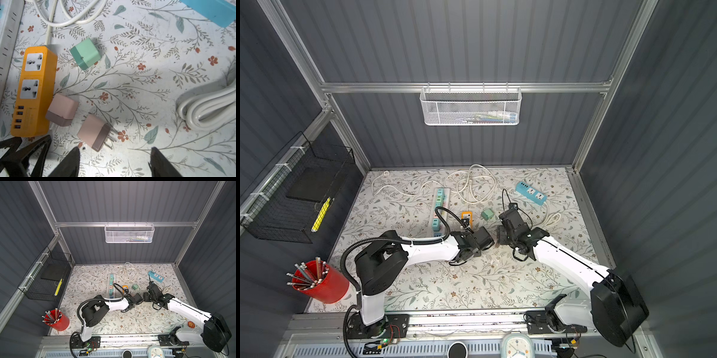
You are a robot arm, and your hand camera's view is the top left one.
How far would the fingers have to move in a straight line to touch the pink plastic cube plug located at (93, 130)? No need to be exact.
9 centimetres
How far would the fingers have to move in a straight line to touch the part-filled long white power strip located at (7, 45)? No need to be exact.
32 centimetres
